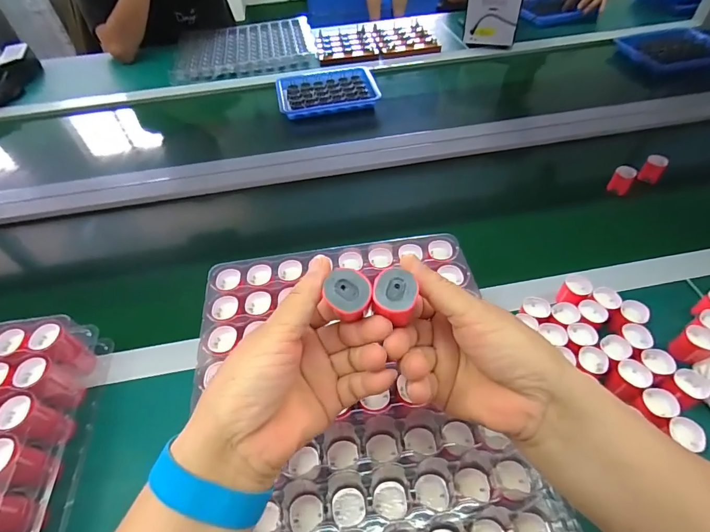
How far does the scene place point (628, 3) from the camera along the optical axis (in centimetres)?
117.5

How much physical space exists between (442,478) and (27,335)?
1.447 feet

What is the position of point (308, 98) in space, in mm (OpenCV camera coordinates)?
(-103, -369, 869)

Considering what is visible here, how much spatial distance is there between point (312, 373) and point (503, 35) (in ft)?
3.228

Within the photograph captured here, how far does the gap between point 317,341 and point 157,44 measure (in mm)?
1090

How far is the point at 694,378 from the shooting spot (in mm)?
397

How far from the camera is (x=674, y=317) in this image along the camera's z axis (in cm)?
50.5

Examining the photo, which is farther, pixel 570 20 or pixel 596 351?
pixel 570 20

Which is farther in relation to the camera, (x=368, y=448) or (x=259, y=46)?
(x=259, y=46)

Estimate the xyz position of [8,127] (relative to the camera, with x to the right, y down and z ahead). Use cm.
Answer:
(-80.8, -32.5, 92.2)

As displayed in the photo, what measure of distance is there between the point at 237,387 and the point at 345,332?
0.276 ft

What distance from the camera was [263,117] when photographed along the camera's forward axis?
1446mm

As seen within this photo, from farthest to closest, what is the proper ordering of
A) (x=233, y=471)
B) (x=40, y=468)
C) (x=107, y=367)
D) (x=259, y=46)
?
(x=259, y=46) > (x=107, y=367) > (x=40, y=468) > (x=233, y=471)

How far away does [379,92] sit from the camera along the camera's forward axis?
83.9cm

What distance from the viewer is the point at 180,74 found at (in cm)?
94.0

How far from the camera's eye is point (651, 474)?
22.4 centimetres

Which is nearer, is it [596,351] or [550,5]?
[596,351]

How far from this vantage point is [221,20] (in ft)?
3.731

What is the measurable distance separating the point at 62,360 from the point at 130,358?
7.5 cm

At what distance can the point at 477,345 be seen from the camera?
0.238m

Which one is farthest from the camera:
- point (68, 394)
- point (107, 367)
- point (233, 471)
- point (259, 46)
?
point (259, 46)

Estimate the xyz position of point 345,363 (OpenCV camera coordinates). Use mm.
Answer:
(-6, 67, 271)

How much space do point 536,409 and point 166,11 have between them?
1.230 m
